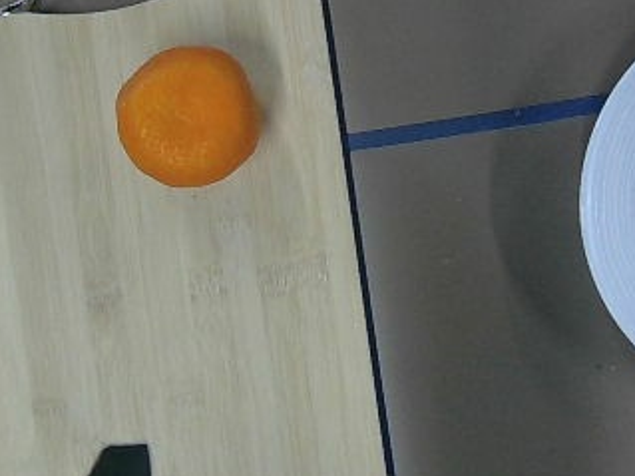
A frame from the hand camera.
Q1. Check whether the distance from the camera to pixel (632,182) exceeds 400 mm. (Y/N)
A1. Y.

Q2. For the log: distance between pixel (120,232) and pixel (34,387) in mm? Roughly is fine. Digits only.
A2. 101

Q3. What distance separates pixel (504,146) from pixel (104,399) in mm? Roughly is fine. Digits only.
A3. 268

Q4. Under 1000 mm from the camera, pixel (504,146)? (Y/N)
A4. Y.

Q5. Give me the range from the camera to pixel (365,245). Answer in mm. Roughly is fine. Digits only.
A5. 524

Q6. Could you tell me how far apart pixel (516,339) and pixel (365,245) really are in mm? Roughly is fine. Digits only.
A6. 101

